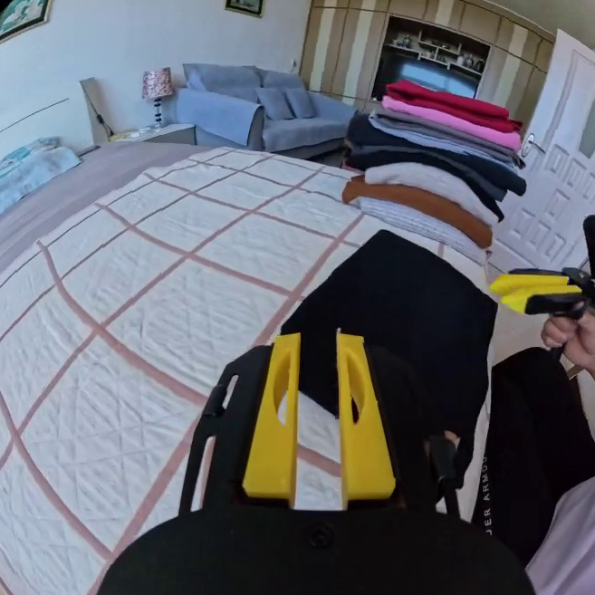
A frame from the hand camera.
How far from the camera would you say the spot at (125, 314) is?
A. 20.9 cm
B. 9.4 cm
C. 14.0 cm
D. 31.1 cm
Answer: D
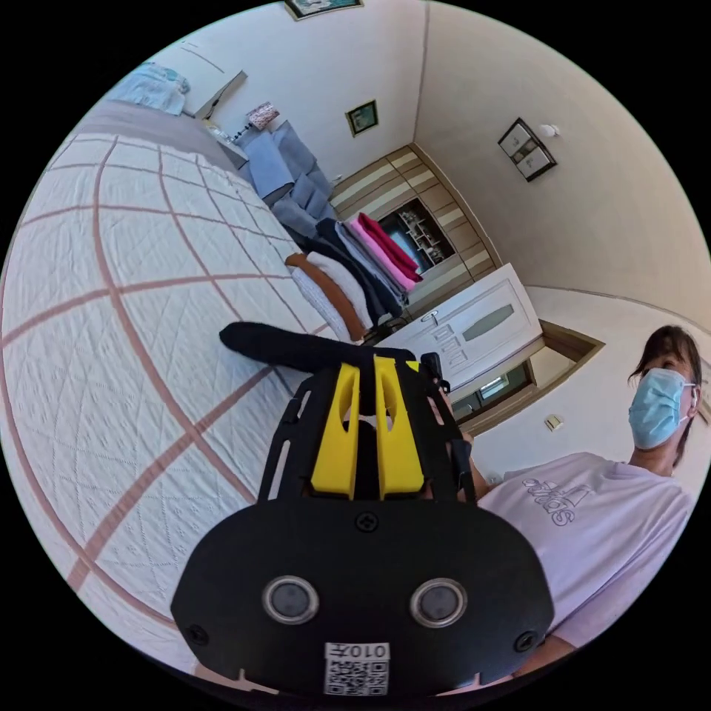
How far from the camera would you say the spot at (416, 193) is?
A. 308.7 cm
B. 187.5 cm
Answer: A
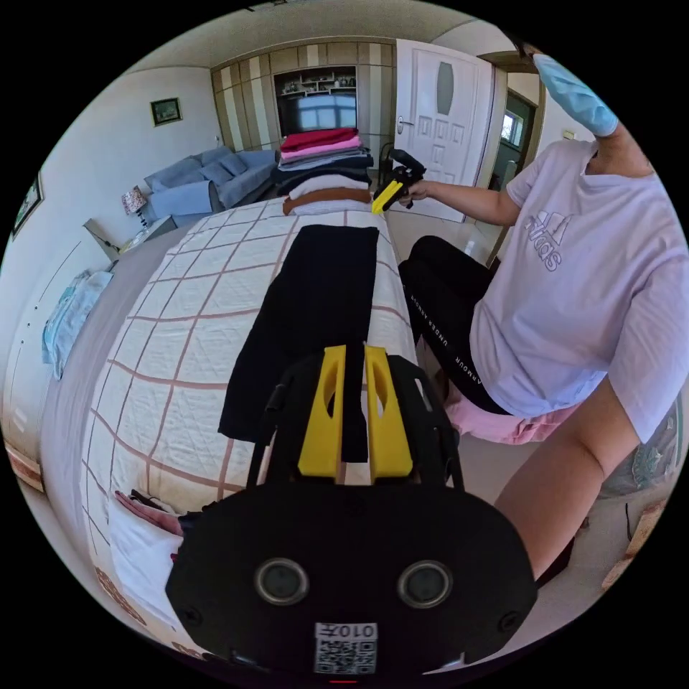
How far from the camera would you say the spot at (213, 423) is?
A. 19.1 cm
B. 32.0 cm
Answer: B
